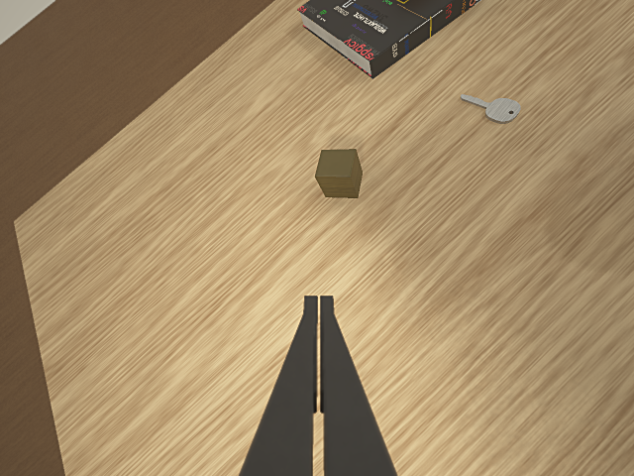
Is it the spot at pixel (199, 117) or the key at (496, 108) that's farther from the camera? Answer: spot at pixel (199, 117)
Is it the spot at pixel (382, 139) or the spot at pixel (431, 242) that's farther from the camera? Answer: spot at pixel (382, 139)
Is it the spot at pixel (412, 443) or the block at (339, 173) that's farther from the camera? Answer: block at (339, 173)
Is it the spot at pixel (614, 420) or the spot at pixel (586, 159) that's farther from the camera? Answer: spot at pixel (586, 159)
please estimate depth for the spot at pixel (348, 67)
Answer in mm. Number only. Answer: 374
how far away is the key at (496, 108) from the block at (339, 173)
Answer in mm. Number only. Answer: 162
